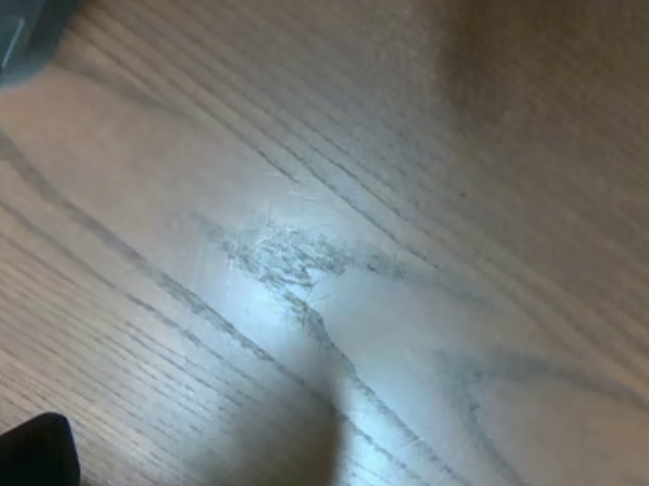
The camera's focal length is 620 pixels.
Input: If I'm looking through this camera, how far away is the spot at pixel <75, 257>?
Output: Approximately 28.5 centimeters.
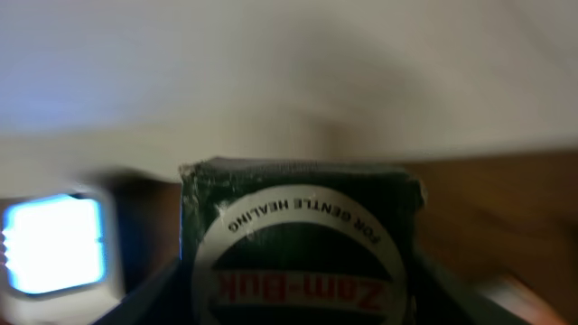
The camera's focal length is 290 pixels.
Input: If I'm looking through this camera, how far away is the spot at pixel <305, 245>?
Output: Approximately 6.6 centimeters.
